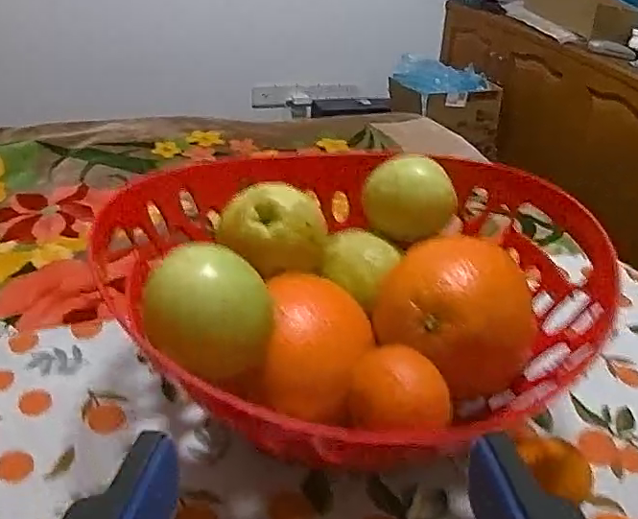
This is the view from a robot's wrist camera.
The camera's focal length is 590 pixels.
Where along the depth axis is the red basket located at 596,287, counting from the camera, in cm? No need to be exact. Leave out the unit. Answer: 26
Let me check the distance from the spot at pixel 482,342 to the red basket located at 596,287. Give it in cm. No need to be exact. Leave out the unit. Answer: 7
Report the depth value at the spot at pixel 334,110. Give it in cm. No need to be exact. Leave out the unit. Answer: 219
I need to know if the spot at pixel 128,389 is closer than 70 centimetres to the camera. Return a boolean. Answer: True
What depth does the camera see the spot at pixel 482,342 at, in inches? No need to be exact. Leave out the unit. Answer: 9
